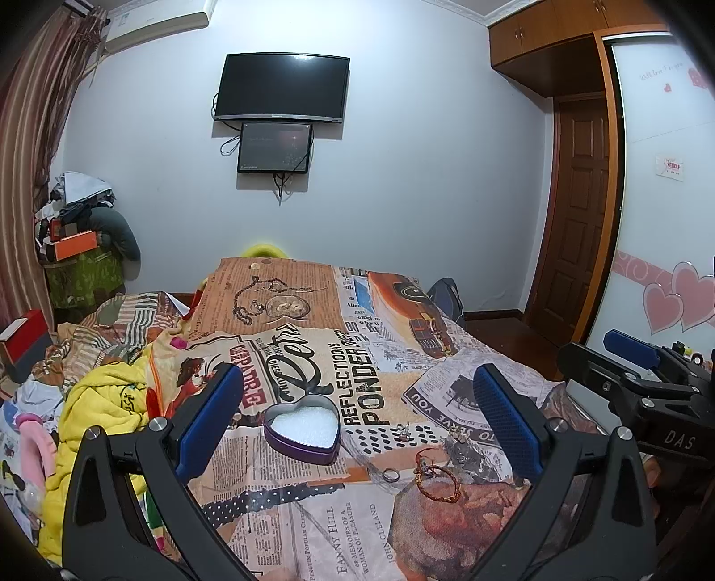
The range from the camera to the open heart-shaped tin near (302, 429) is 0.31 m.
The range from the camera to pixel (535, 297) is 1.98 m.
The range from the camera to the bed near (313, 322) is 0.71 m.
